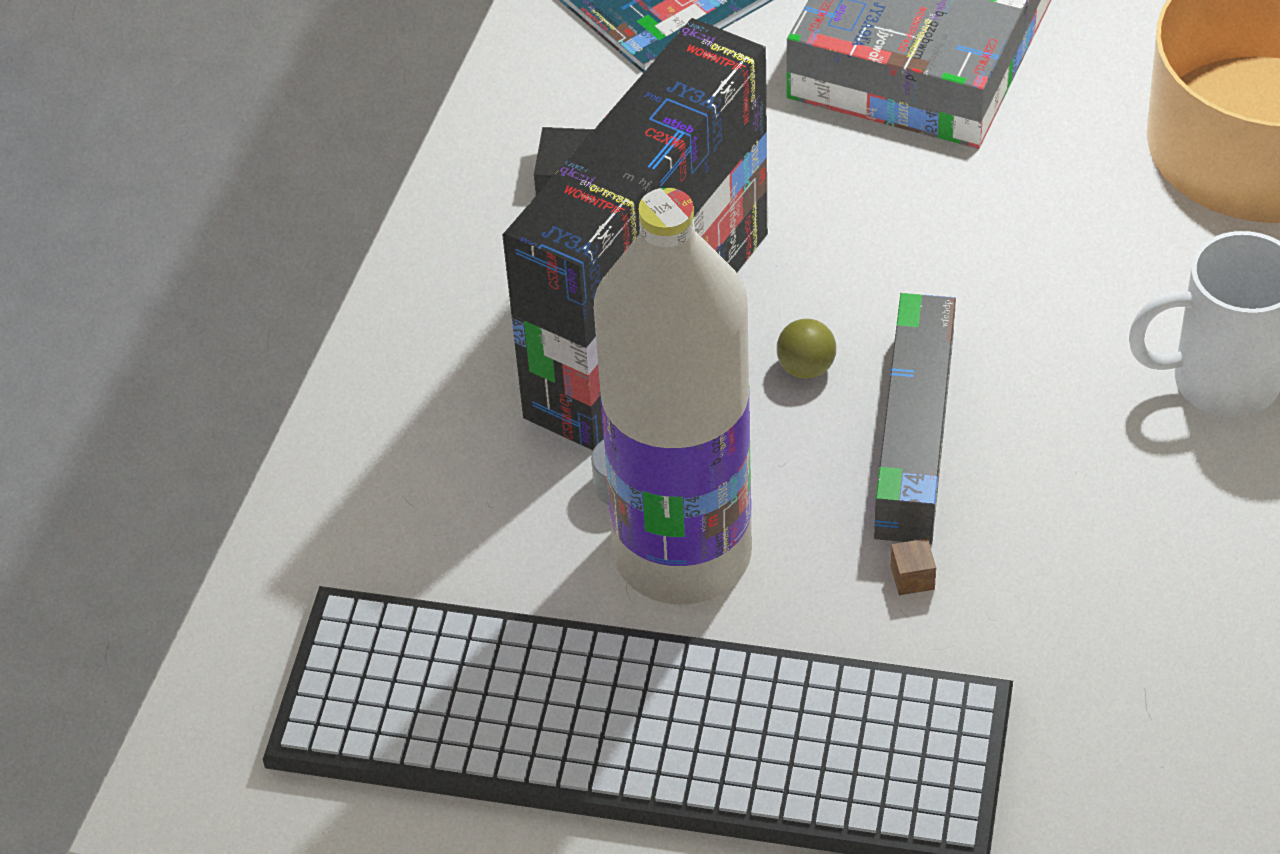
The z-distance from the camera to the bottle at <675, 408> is 1.62 m.
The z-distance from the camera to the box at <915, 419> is 1.80 m.
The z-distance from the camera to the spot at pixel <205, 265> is 2.95 m.
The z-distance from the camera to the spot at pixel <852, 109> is 2.03 m.
